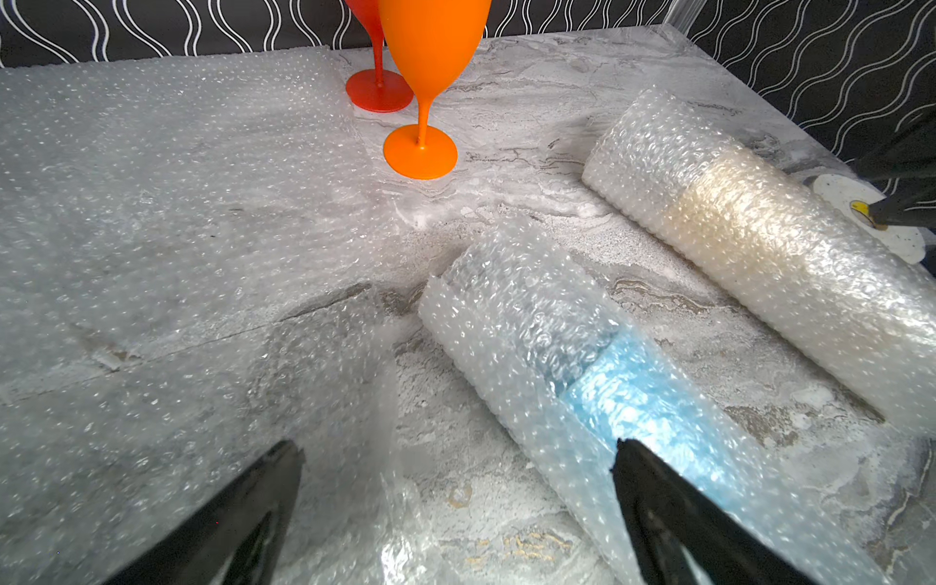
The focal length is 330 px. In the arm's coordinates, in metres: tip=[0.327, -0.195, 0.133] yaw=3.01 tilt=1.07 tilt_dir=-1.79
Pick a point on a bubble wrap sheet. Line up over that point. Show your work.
Bubble wrap sheet: at (804, 269)
Where the gripper would land: (429, 490)
Gap right in the picture ≈ 0.277 m
Gap up in the picture ≈ 0.135 m
Picture right, in the arm's axes = (cos(yaw), sin(yaw)) = (cos(3.01), sin(3.01)) = (-0.991, 0.131)
Picture up, in the arm's axes = (-sin(yaw), cos(yaw)) = (-0.131, -0.991)
Move = gap right × picture right + gap up × picture up = 0.277 × (-0.991, 0.131) + 0.135 × (-0.131, -0.991) = (-0.292, -0.097) m
Target = tip + move = (0.327, -0.195) + (-0.292, -0.097) = (0.035, -0.292) m
Distance to move = √((-0.292)² + (-0.097)²) = 0.308 m
Already lined up (within 0.02 m)? 0.308 ≥ 0.02, so no
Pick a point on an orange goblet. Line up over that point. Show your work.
Orange goblet: at (434, 31)
Where the gripper would land: (429, 490)
Gap right in the picture ≈ -0.020 m
Gap up in the picture ≈ 0.230 m
Picture right, in the arm's axes = (cos(yaw), sin(yaw)) = (cos(3.01), sin(3.01)) = (-0.991, 0.131)
Picture up, in the arm's axes = (-sin(yaw), cos(yaw)) = (-0.131, -0.991)
Move = gap right × picture right + gap up × picture up = -0.020 × (-0.991, 0.131) + 0.230 × (-0.131, -0.991) = (-0.010, -0.231) m
Target = tip + move = (0.327, -0.195) + (-0.010, -0.231) = (0.317, -0.426) m
Distance to move = √((-0.010)² + (-0.231)²) = 0.231 m
Already lined up (within 0.02 m)? 0.231 ≥ 0.02, so no
